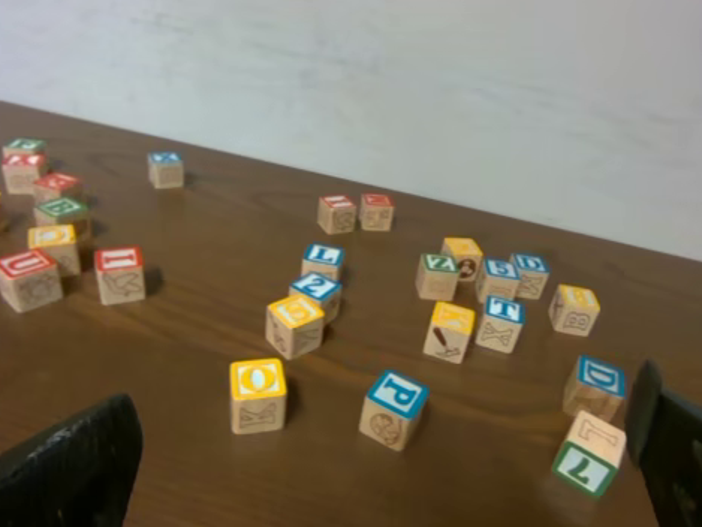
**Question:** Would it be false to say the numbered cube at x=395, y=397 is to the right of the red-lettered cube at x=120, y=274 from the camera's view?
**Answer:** no

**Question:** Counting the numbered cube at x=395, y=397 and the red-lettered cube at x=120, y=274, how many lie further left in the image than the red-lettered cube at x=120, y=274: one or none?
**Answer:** none

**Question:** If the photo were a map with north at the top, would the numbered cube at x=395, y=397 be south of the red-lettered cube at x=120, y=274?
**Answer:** yes

